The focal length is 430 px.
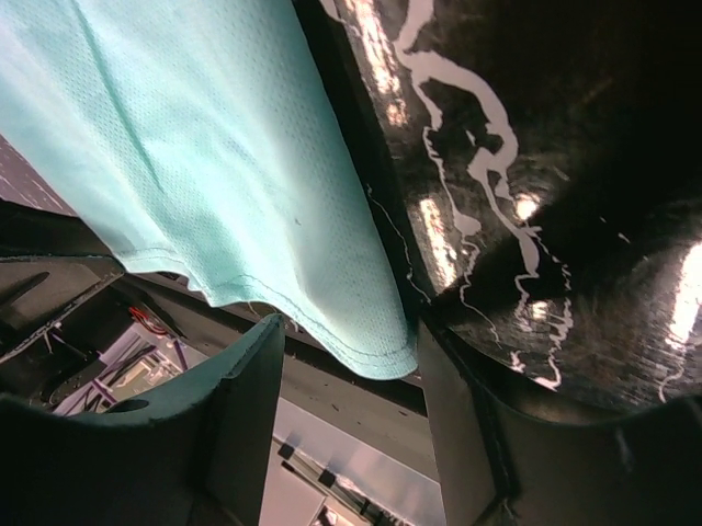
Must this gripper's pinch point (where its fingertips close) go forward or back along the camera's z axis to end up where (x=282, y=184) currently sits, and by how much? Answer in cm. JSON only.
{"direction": "back", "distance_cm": 3.3}

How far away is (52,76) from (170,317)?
34.1 cm

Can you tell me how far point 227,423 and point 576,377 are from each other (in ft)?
0.326

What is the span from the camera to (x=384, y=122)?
9.4 cm

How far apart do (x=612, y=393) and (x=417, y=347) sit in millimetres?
60

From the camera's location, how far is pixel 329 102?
0.096 meters

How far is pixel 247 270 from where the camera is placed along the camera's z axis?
18.2 cm

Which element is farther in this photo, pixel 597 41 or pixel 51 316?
pixel 51 316

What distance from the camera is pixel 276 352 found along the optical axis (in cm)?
13.4

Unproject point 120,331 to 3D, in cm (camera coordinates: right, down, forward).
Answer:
(-26.8, 7.3, 48.5)

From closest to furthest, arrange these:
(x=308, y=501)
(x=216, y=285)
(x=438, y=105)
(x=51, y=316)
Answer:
(x=438, y=105) → (x=216, y=285) → (x=51, y=316) → (x=308, y=501)

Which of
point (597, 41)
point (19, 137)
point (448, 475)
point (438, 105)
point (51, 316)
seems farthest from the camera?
point (51, 316)

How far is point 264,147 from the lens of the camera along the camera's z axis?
0.109 metres

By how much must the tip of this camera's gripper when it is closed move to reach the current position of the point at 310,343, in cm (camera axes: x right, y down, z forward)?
(-2.6, 2.8, 11.9)

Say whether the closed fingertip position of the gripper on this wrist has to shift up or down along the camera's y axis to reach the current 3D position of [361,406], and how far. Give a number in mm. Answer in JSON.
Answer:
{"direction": "down", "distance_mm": 71}

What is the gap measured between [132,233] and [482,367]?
0.219m

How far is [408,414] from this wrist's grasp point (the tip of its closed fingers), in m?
0.114

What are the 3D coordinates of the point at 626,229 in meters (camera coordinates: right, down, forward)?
(0.051, -0.007, 0.080)

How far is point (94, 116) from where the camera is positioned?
139mm

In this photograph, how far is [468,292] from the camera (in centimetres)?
12.3

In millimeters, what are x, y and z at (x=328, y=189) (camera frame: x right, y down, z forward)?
(-7, -20, 108)

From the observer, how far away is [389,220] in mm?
119

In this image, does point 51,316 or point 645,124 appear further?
point 51,316

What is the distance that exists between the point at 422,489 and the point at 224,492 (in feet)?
1.162

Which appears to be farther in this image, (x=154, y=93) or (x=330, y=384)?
(x=330, y=384)

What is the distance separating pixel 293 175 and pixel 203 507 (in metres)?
0.075

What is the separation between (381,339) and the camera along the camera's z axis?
14.1 centimetres
